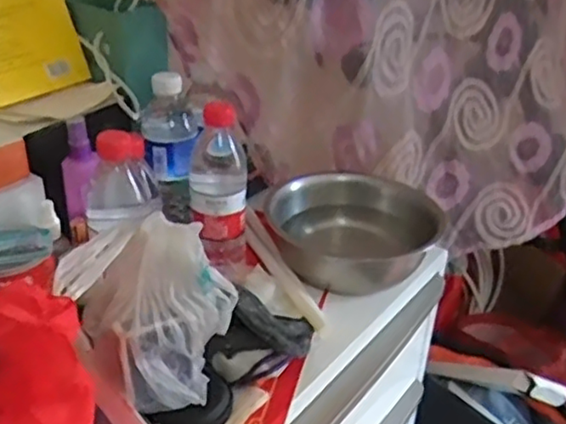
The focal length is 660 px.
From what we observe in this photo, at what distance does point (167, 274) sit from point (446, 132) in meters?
0.569

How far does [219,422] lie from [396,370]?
39.2 centimetres

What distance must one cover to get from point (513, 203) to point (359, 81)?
39.6cm

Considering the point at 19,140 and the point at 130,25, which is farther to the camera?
the point at 130,25

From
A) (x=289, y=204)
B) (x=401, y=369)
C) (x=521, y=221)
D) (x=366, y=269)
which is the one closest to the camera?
(x=366, y=269)

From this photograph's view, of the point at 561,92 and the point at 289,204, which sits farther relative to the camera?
the point at 561,92

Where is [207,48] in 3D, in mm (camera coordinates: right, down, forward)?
(-83, -180, 724)

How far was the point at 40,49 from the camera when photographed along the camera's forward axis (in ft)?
2.341

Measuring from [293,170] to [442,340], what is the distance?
1.698 ft

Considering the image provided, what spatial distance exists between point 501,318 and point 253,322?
0.994 m

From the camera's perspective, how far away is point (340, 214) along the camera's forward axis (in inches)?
32.54

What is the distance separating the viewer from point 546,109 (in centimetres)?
105.9

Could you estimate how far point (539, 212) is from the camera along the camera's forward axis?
3.546 feet

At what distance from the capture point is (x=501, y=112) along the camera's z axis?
3.300 feet

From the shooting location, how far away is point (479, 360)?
3.889 ft

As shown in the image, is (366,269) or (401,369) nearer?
(366,269)

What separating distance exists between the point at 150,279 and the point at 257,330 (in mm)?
134

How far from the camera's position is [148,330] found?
19.31 inches

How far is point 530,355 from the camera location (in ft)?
4.330

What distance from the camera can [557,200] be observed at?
3.550 feet

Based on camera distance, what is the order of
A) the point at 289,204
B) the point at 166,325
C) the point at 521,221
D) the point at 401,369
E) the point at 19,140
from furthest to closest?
the point at 521,221 > the point at 401,369 > the point at 289,204 > the point at 19,140 > the point at 166,325

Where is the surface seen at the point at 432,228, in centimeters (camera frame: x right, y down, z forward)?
(18.8, 2.1, 83.5)

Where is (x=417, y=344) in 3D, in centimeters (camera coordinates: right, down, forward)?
(18.4, 18.2, 90.3)
